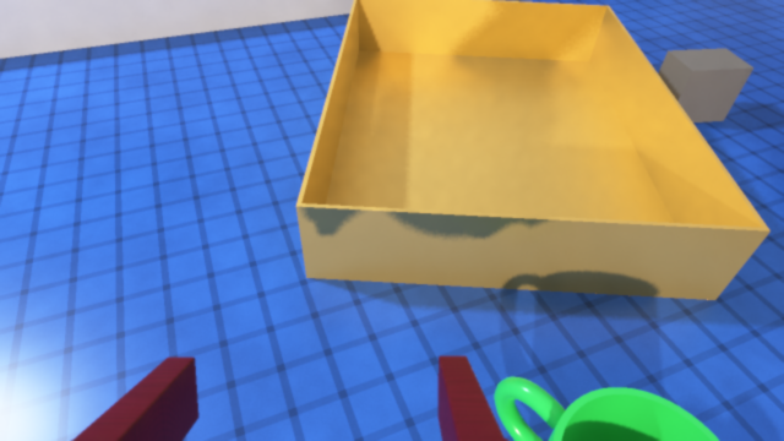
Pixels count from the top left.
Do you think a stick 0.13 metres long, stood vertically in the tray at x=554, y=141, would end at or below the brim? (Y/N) N
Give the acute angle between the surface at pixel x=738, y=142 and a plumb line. 90°
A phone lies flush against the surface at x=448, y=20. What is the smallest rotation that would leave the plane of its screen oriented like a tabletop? 90°
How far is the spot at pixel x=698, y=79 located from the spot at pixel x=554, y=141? 0.15 metres
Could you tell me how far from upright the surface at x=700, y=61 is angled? 90°
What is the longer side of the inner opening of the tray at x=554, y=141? 0.34 metres
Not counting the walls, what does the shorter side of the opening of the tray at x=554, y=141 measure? 0.27 metres
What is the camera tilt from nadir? 46°
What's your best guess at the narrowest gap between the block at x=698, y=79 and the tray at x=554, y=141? 0.04 metres
